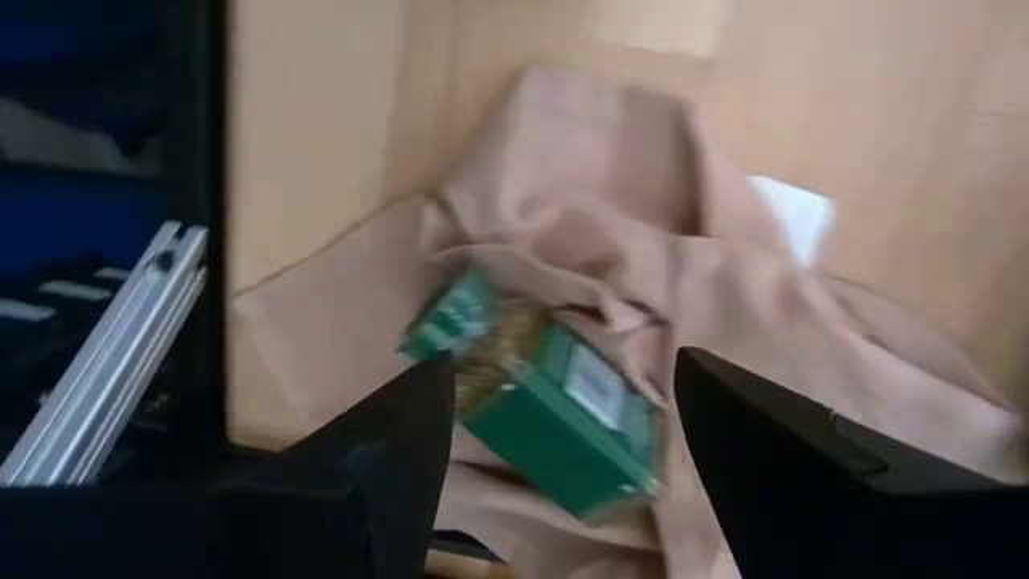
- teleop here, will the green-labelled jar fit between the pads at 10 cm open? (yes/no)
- Yes
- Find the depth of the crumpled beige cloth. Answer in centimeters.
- 18.4 cm
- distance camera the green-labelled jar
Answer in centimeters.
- 18.0 cm
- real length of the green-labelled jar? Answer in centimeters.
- 10.7 cm
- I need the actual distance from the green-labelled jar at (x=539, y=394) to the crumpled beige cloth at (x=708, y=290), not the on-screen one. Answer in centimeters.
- 7.0 cm
